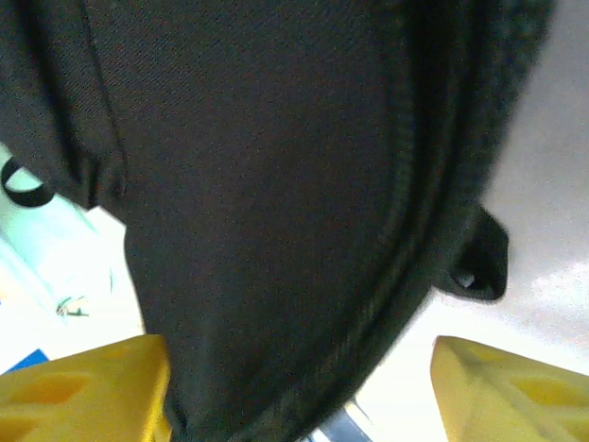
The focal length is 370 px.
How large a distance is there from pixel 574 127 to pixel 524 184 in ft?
0.07

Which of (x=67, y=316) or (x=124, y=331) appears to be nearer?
(x=67, y=316)

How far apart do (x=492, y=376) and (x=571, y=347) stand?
0.09 m

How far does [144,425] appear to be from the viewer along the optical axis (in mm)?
82

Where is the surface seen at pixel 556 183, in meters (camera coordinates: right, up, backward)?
(0.074, 0.011, -0.104)

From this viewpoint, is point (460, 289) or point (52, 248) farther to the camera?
point (52, 248)

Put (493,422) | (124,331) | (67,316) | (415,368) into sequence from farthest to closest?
(124,331) → (67,316) → (415,368) → (493,422)

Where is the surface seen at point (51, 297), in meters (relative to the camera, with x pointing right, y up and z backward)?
(-0.290, -0.092, -0.437)

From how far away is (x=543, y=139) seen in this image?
100 mm

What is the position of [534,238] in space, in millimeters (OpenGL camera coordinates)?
(76, -6, -117)

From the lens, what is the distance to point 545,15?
0.09 meters

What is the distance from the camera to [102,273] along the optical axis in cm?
49.6

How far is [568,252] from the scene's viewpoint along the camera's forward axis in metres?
0.11

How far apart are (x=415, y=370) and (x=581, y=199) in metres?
0.13

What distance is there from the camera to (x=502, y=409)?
0.06m

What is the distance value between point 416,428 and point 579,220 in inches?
6.88

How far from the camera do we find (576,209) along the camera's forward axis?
105 millimetres

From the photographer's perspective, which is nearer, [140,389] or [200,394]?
[140,389]

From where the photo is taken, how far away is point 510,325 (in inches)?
5.55

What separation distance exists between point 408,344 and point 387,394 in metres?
0.06

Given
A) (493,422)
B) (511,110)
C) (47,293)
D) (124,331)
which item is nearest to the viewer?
(493,422)

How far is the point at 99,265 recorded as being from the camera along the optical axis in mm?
477
